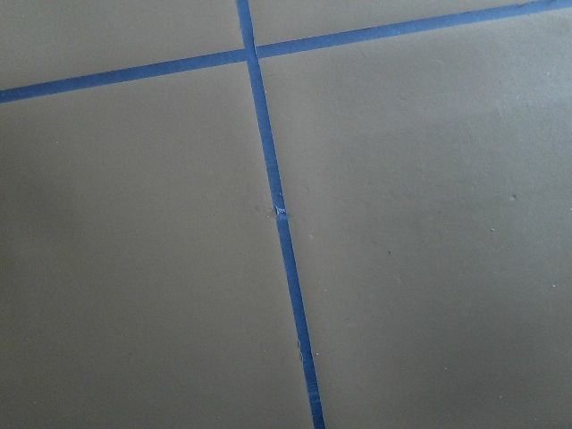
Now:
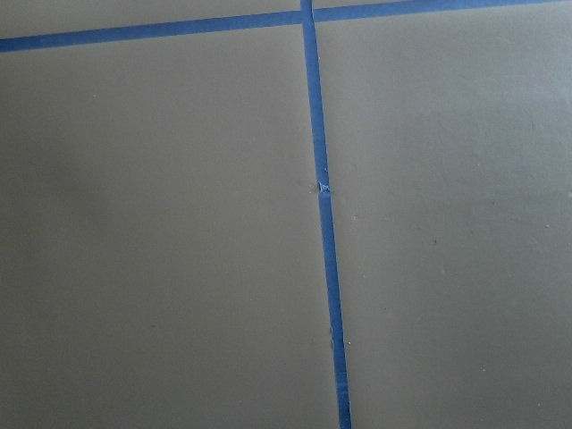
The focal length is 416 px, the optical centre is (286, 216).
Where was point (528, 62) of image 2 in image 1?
[461, 79]
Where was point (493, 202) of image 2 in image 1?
[440, 211]
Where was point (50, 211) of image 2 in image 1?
[24, 254]
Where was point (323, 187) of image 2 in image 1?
[279, 210]
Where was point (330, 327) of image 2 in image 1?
[297, 341]
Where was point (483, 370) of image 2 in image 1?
[445, 369]
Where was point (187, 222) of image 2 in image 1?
[154, 254]
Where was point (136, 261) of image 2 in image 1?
[109, 294]
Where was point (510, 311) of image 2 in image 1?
[465, 311]
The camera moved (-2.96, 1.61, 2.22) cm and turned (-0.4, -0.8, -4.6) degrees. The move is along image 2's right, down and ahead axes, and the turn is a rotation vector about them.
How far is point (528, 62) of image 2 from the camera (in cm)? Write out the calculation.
In image 1: (461, 79)
Lens distortion: small
Corrected for the turn = (461, 79) rotated by (0.4, 0.8, 4.6) degrees = (479, 90)
Parallax in x = 479 − 528 = -49 px
Pixels from centre = 479 − 286 = 193 px
Depth = (focal length × move right − pixels from centre × move ahead) ÷ parallax = (416 × (-2.96) − 193 × 2.22) ÷ (-49) = (-1231.36 − 428.46) ÷ (-49) = -1659.82 ÷ (-49) = 33.9 cm
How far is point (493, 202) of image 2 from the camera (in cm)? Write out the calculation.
In image 1: (440, 211)
Lens distortion: small
Corrected for the turn = (440, 211) rotated by (0.4, 0.8, 4.6) degrees = (447, 221)
Parallax in x = 447 − 493 = -46 px
Pixels from centre = 447 − 286 = 161 px
Depth = (focal length × move right − pixels from centre × move ahead) ÷ parallax = (416 × (-2.96) − 161 × 2.22) ÷ (-46) = (-1231.36 − 357.42) ÷ (-46) = -1588.78 ÷ (-46) = 34.5 cm
